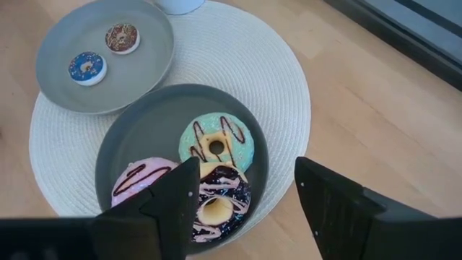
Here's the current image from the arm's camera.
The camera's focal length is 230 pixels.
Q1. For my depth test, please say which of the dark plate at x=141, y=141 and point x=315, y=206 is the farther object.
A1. the dark plate at x=141, y=141

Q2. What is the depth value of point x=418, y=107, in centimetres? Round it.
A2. 29 cm

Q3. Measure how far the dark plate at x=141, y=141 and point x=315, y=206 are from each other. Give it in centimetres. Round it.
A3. 25 cm

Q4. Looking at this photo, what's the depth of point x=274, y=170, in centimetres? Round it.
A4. 27 cm

